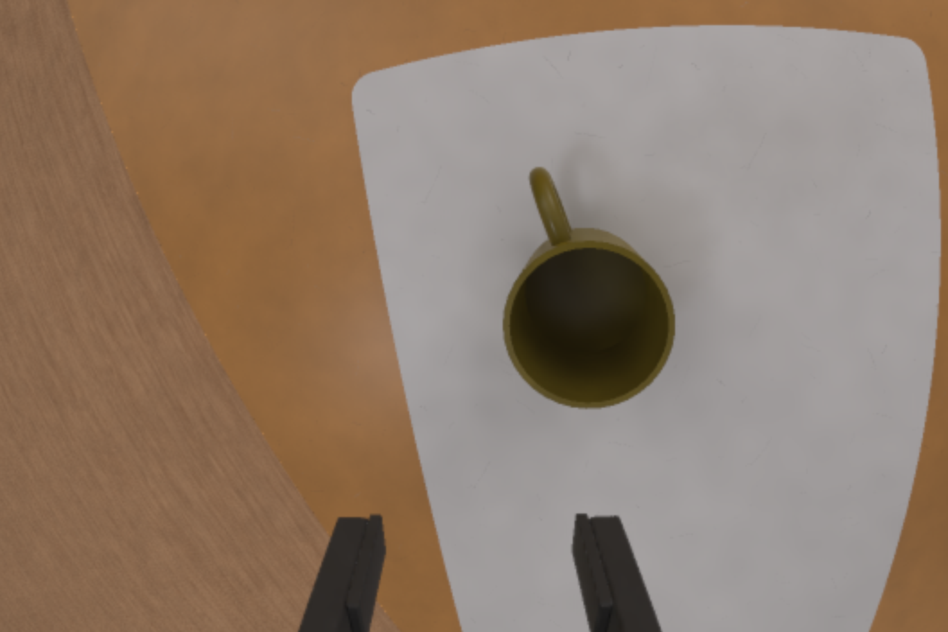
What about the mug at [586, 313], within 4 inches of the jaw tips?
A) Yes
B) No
B
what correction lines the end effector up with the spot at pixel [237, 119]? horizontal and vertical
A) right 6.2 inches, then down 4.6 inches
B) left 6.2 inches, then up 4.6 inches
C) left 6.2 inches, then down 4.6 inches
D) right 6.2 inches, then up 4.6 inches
B
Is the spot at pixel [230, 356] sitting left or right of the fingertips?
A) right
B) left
B
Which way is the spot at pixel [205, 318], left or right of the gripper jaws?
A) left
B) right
A
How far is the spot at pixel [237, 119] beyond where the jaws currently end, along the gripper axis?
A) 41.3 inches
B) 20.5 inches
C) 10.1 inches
C
